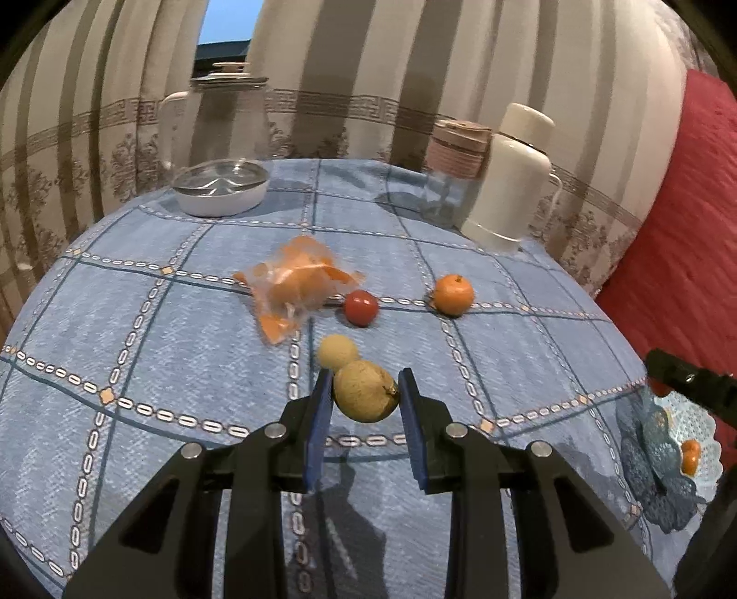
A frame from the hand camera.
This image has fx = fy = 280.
Suppose the small pale round fruit at (339, 351) is centered in the frame; which way should the camera turn to center the mandarin at (454, 295) instead, right or left?
=> Right.
Does a tool sliding straight from the small pale round fruit at (339, 351) to the mandarin at (454, 295) move toward the image's left edge?
=> No.
